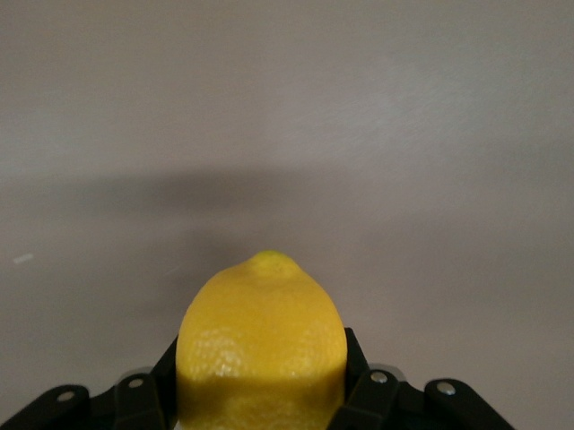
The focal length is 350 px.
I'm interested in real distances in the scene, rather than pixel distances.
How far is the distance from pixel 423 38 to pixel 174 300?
270 mm

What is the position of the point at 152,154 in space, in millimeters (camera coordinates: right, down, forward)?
(-102, -46, 258)

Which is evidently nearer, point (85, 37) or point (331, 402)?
point (331, 402)

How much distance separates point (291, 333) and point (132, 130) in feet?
0.681

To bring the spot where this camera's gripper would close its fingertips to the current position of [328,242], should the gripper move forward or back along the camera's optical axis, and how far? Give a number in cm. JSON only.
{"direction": "forward", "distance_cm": 10.3}

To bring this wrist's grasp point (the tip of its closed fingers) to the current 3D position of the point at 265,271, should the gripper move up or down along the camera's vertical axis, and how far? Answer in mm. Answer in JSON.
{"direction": "up", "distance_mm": 38}

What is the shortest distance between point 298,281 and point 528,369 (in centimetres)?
26.2

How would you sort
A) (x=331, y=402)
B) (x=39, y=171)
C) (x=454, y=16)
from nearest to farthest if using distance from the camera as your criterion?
(x=331, y=402) < (x=454, y=16) < (x=39, y=171)

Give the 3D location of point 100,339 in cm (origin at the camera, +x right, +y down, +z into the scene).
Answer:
(-15.7, 10.3, 28.6)

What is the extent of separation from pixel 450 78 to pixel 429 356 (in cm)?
21.6

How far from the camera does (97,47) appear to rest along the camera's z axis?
245mm

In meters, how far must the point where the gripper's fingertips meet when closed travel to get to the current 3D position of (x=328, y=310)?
0.047

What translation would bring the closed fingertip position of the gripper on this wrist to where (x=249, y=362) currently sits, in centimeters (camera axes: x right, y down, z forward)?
(-0.2, -1.2, -5.2)

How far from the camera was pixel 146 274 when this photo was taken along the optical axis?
0.903 feet

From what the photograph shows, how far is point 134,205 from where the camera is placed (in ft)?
0.871

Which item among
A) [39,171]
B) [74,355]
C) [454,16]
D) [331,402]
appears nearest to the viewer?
[331,402]

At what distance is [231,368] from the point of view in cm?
11.1

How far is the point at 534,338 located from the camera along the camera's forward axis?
278 millimetres

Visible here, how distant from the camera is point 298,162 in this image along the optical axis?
25.7 cm

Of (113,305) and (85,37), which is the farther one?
(113,305)

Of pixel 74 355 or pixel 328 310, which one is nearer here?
pixel 328 310

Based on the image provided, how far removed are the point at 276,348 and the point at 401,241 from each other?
0.583ft

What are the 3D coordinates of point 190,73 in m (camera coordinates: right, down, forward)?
(-0.071, -0.103, 0.247)

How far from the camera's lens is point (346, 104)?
0.249 meters

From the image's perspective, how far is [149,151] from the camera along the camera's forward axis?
0.845ft

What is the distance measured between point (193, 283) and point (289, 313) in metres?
0.171

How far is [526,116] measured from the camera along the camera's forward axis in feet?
0.811
